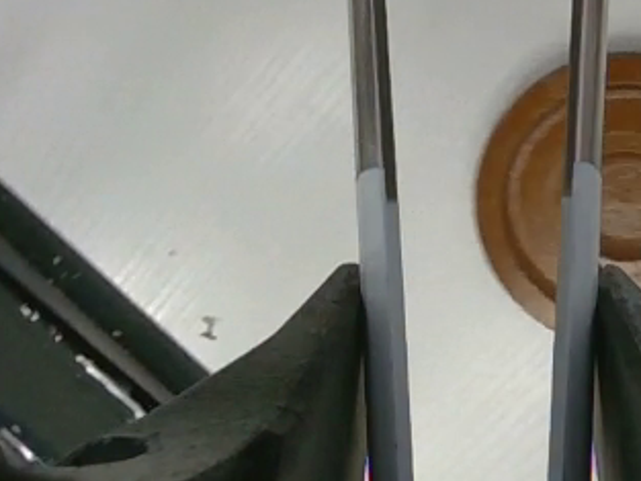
### Roughly how far is the spot at pixel (482, 134) from the spot at pixel (332, 228) in the actual scene? (Unit: meters) Tell me briefly.
approx 0.074 m

### Which is more close to camera, the spot at pixel (482, 134) or the spot at pixel (187, 310)? Answer in a sentence.
The spot at pixel (482, 134) is nearer.

### Give me the depth of the spot at pixel (82, 426). (Unit: meters) Tell me briefly.
About 0.440 m.

### Along the viewing direction, how far away is the spot at pixel (27, 35)? (Unit: meters) Tell me briefly.
0.386 m.

### I'd like the distance from the camera to the spot at pixel (506, 453). (Unit: meters) Tell me briefly.
Estimated at 0.362 m.

### How distant is the spot at pixel (429, 473) from the spot at pixel (506, 453)? (Unit: meters) Tell me briefly.
Roughly 0.037 m in a straight line.

### Under 0.17 m from the camera, the spot at pixel (332, 228)?
no

